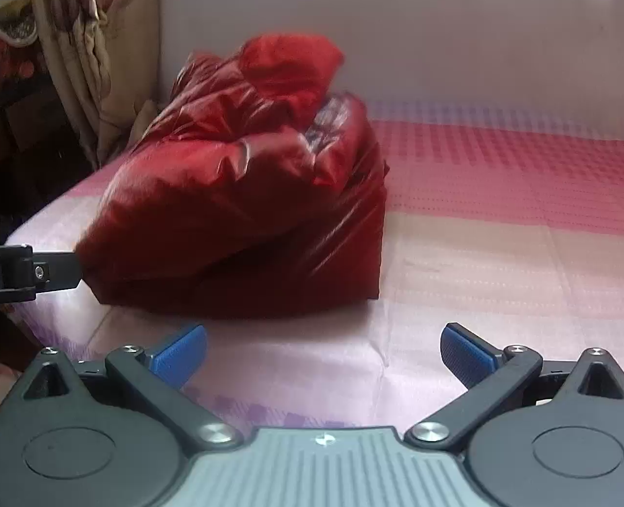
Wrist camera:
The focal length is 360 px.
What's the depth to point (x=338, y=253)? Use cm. 26.8 cm from the camera.
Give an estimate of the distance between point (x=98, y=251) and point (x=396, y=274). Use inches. Around 10.0 in.
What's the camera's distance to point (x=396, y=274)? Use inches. That's 12.6 in.
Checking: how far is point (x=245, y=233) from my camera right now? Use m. It's 0.246 m away.
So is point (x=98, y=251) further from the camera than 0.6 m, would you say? no
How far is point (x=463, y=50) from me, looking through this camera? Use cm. I'd say 58.2 cm.
